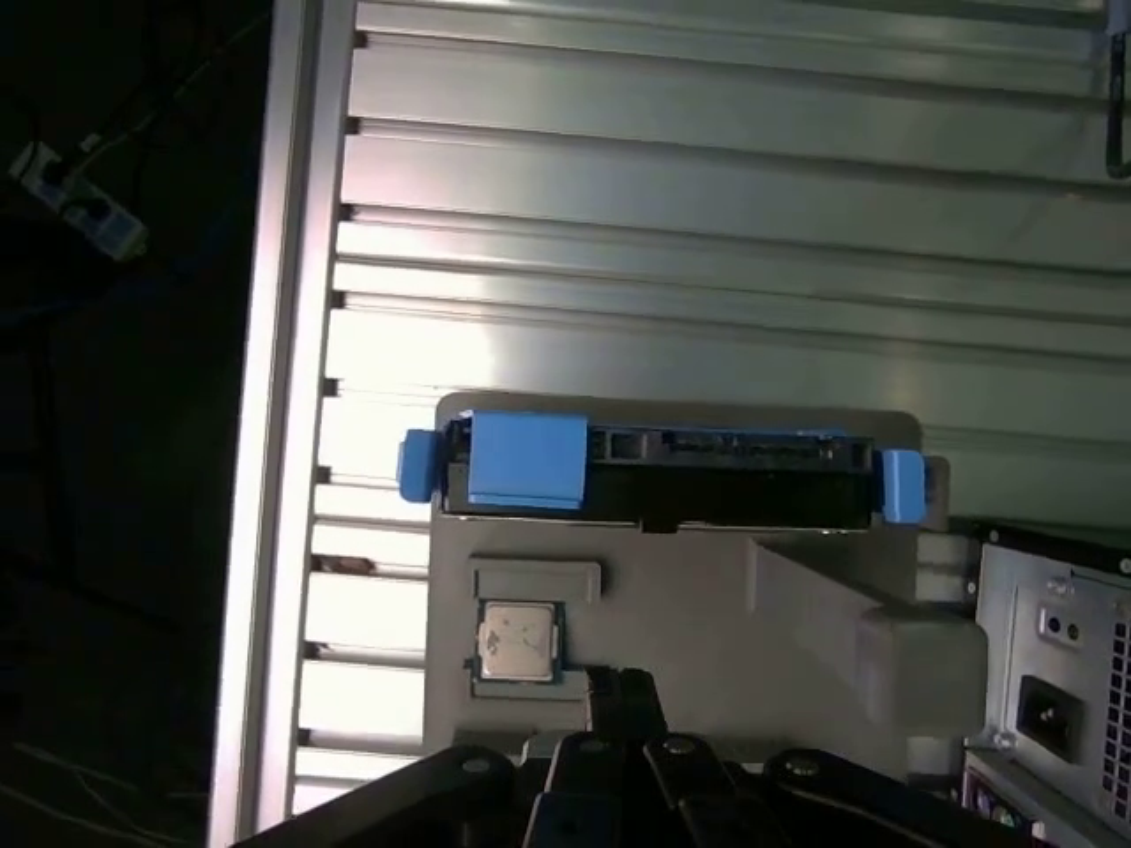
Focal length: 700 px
What's the z-distance of the PC case from the camera? [centimeters] Just the number. -> 28.0
If you stretched a string from the disk located at (727, 474) straight to the PC case located at (1052, 682), how long would it be? [centimeters] Just the number. -> 21.8
Would the CPU make it through a 2 cm-wide passage? Return a boolean. -> False
Estimate how far the grey holder located at (705, 612) lies from the ribbed aluminium table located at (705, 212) in the physical scene. [centimeters] Just the number. -> 18.1
How far off is the ribbed aluminium table from whoever took this picture? [centimeters] Just the number. -> 31.9
